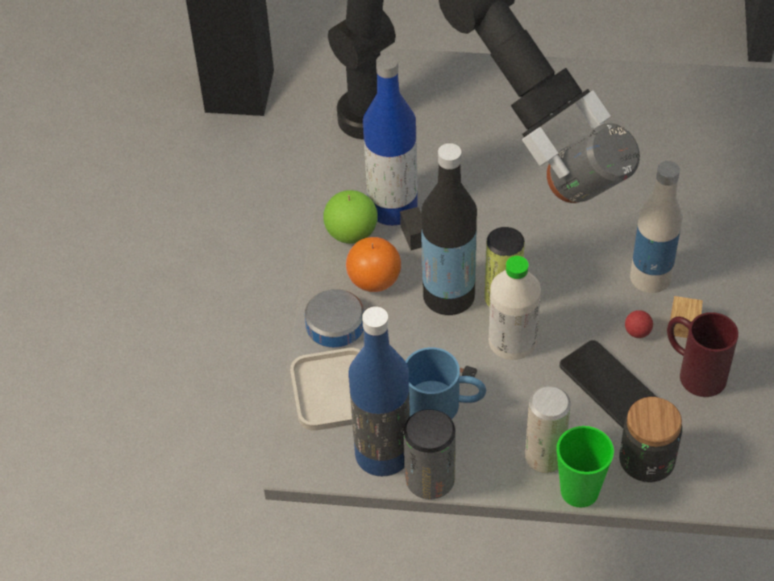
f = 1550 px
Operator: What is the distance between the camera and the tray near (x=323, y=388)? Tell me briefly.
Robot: The camera is 7 feet from the tray near (x=323, y=388).
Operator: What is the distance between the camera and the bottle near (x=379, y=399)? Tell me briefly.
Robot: The camera is 6 feet from the bottle near (x=379, y=399).
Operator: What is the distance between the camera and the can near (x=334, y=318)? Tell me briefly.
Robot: The camera is 7 feet from the can near (x=334, y=318).
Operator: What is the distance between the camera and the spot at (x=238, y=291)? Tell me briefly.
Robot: The camera is 11 feet from the spot at (x=238, y=291).
